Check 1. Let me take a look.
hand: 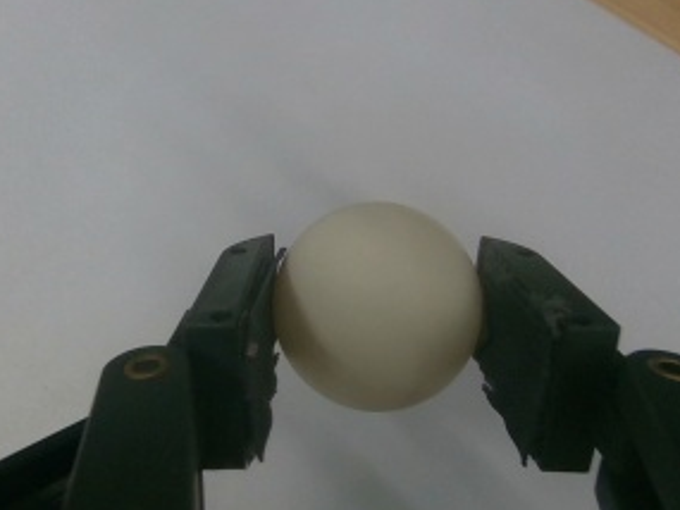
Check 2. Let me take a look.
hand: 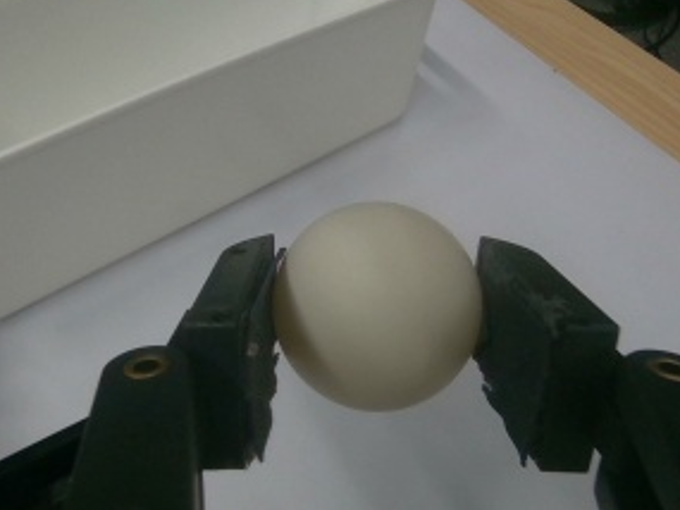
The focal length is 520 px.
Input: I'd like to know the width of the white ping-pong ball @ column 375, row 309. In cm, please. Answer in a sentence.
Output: In reality, the white ping-pong ball @ column 375, row 309 is 3.8 centimeters wide.
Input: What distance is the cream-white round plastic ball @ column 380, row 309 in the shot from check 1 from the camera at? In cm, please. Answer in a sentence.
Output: The photo places the cream-white round plastic ball @ column 380, row 309 in the shot from check 1 at a depth of 8.8 centimeters.
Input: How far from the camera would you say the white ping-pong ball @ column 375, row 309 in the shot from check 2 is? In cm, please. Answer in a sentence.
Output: The camera is separated from the white ping-pong ball @ column 375, row 309 in the shot from check 2 by 8.9 centimeters.
